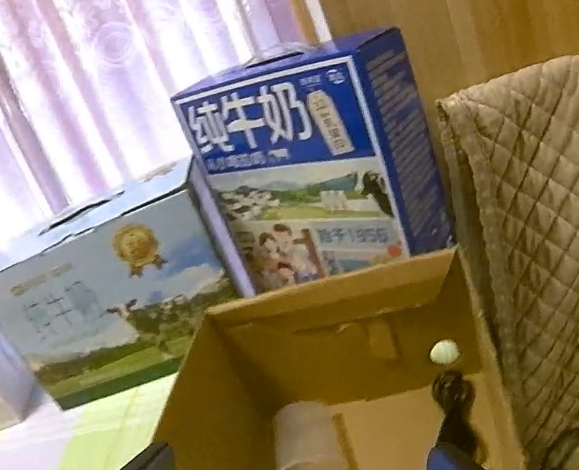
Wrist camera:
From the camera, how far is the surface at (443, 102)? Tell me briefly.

The depth is 534 mm.

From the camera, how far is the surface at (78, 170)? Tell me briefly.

Somewhere near 1489 mm.

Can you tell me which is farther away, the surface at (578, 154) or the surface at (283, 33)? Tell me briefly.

The surface at (283, 33) lies farther out.

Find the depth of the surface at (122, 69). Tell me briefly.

Close to 1385 mm.

